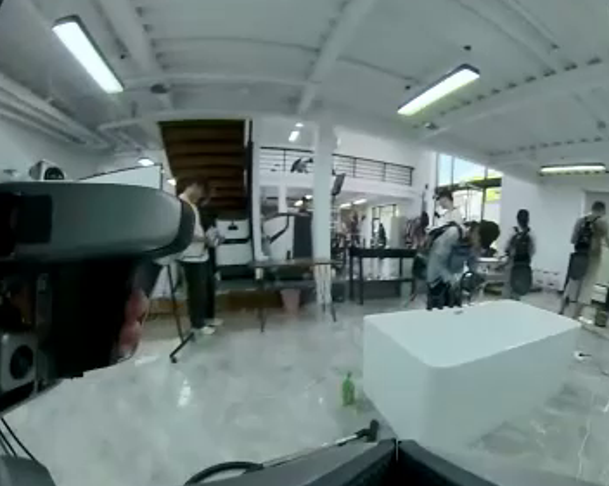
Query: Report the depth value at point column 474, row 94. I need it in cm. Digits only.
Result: 264
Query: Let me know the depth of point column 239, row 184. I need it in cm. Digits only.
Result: 463
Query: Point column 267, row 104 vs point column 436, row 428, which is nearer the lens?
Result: point column 436, row 428
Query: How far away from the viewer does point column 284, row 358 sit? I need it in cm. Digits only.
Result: 221
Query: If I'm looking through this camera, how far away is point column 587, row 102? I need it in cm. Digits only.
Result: 179
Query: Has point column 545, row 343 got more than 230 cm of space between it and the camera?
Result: No
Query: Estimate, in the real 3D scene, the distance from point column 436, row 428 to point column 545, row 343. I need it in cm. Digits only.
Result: 86
